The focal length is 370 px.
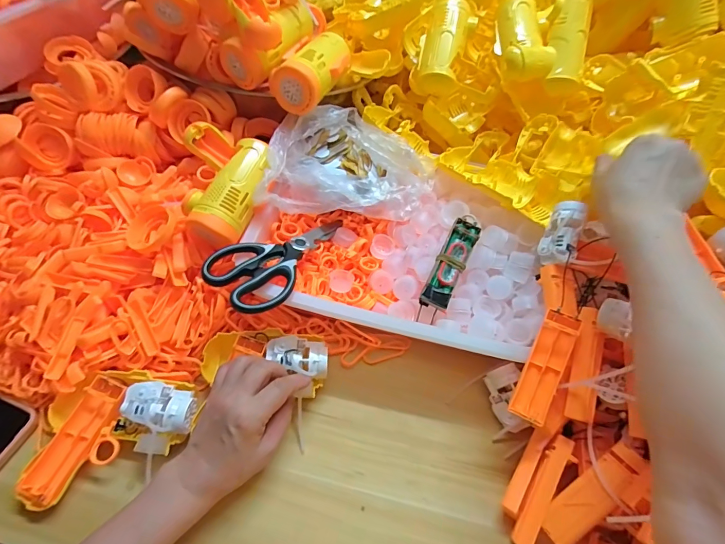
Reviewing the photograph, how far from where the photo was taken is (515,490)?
362mm

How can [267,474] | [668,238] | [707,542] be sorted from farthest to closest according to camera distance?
1. [267,474]
2. [668,238]
3. [707,542]

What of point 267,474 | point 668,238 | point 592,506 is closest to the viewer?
point 668,238

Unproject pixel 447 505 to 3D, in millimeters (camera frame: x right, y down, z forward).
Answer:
(85, 232, 369)

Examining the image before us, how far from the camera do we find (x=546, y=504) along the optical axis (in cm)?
34.6

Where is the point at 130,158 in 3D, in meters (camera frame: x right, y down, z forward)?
(-0.314, -0.155, 0.503)

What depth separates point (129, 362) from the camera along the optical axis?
1.305 feet

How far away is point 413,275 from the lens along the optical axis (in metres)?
0.45

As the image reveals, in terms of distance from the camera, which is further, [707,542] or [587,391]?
[587,391]

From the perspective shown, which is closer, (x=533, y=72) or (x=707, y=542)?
(x=707, y=542)

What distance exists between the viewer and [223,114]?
19.89 inches

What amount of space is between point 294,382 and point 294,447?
75mm

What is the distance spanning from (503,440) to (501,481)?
0.04 m

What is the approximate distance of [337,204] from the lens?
447mm

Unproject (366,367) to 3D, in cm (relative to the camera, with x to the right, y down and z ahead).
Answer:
(0.5, 11.5, 44.7)

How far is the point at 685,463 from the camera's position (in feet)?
0.67

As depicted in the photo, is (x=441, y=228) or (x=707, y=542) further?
(x=441, y=228)

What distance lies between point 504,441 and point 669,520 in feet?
0.71

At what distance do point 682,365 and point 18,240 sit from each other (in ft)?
2.15

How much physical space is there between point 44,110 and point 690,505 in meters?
0.73

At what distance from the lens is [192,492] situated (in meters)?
0.31

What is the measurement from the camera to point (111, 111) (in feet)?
1.63

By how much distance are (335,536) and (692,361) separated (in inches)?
12.80
